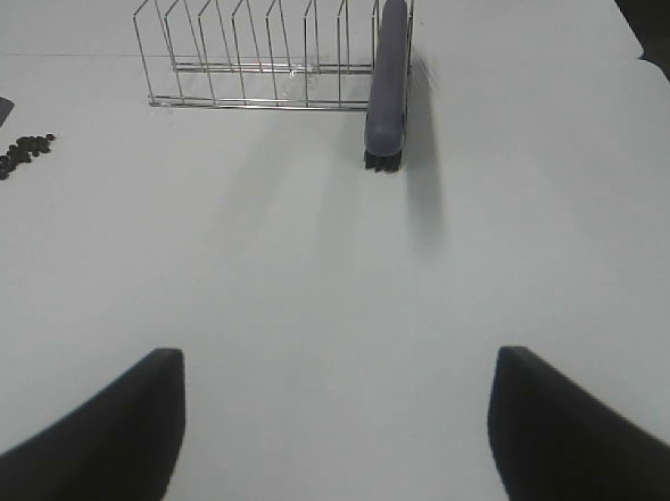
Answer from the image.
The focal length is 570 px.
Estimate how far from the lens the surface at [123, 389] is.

97 millimeters

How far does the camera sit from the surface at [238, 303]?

440 millimeters

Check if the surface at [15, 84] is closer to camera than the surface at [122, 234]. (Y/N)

N

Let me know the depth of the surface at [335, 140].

590 millimeters

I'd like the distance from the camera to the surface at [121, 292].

450 millimeters

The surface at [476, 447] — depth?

359 millimeters

